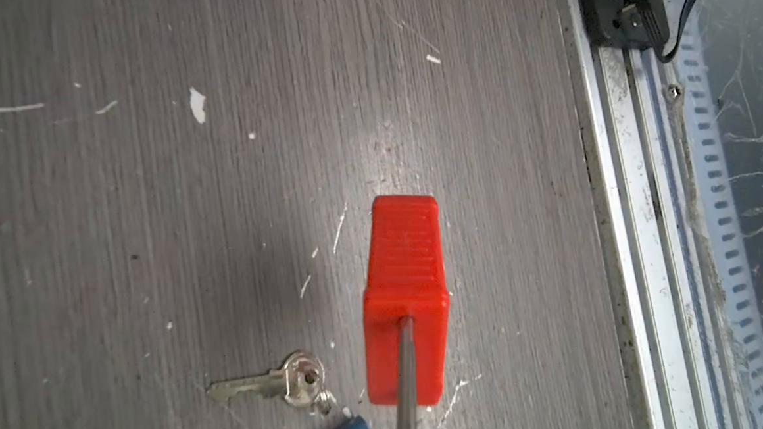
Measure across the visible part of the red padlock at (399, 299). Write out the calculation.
Physical span ≈ 2.0 cm
Edges: (364, 299), (449, 301)
Span in the image = sqrt((449 - 364)^2 + (301 - 299)^2) = 85 px
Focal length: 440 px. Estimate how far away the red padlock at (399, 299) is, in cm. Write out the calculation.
Depth = focal length * physical span / span in the image = 440 * 2.0 / 85 = 10.4 cm
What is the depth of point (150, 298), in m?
0.158
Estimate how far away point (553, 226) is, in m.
0.248
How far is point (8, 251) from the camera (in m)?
0.143
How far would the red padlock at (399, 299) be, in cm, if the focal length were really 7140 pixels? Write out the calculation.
Depth = focal length * physical span / span in the image = 7140 * 2.0 / 85 = 168.0 cm
